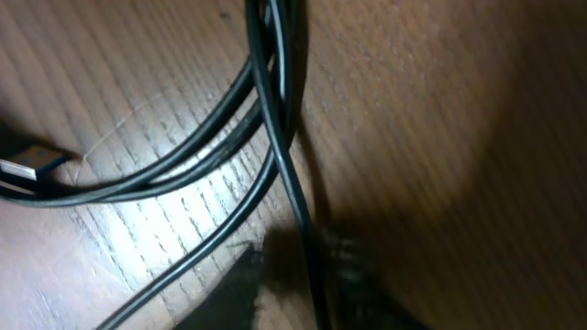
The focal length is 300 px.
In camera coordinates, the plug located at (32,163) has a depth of ten centimetres.
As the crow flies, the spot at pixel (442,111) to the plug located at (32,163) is thirteen centimetres.
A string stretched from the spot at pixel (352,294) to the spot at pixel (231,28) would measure eight centimetres.
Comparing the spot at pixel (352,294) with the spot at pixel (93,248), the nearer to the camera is the spot at pixel (352,294).
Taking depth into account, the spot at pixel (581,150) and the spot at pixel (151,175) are thirteen centimetres apart.
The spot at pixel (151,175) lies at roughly ten centimetres from the camera.
